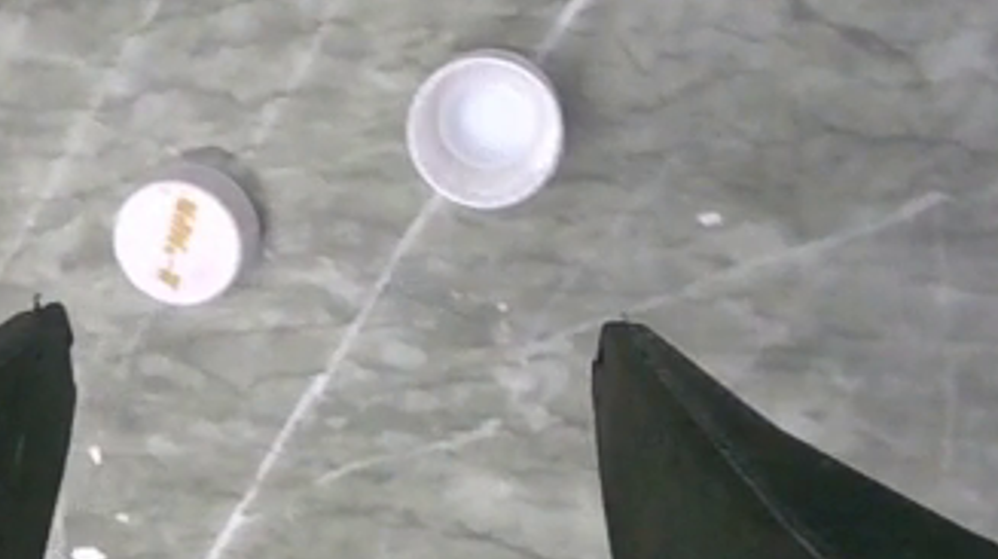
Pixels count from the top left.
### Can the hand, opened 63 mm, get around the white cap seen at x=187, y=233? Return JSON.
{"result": true}

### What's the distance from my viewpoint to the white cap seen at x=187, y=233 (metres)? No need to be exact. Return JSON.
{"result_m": 0.29}

